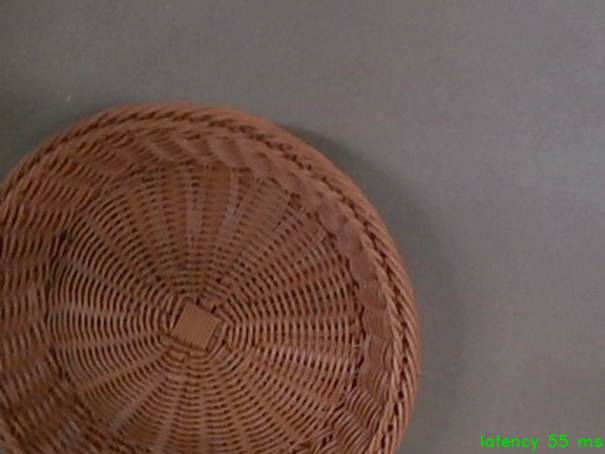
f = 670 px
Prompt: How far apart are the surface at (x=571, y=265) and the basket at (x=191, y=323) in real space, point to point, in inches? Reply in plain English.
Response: The surface at (x=571, y=265) and the basket at (x=191, y=323) sit about 9.9 in from each other.

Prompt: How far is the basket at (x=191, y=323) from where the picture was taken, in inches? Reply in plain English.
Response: Seen from the camera, the basket at (x=191, y=323) lies at a depth of 17.9 in.

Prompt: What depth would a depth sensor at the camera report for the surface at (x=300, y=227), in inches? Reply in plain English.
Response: From the lens, the surface at (x=300, y=227) is about 17.1 in away.

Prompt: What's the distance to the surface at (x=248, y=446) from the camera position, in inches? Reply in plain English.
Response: The surface at (x=248, y=446) has a depth from the camera of 18.4 in.

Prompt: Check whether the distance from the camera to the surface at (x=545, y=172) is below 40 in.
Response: yes

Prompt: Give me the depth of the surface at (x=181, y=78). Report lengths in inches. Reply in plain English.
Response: The distance between the lens and the surface at (x=181, y=78) is 17.6 in.

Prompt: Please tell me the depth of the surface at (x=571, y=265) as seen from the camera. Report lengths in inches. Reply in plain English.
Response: Along the camera's viewing axis, the surface at (x=571, y=265) is 16.7 in out.

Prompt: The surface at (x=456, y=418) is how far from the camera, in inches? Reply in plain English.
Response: Looking through the camera, the surface at (x=456, y=418) is about 17.9 in away.

